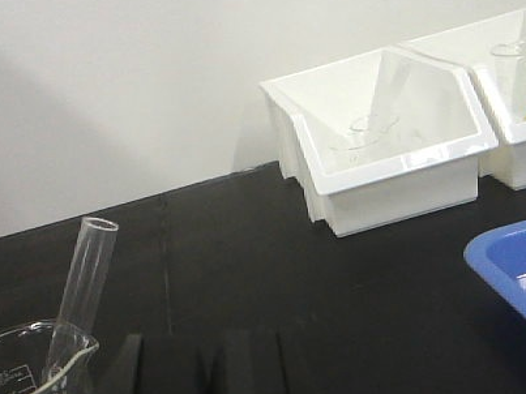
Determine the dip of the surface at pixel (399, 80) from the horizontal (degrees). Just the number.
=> 72
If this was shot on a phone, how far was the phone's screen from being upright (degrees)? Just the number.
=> 21
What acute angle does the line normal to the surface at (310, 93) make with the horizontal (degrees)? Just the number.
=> 8
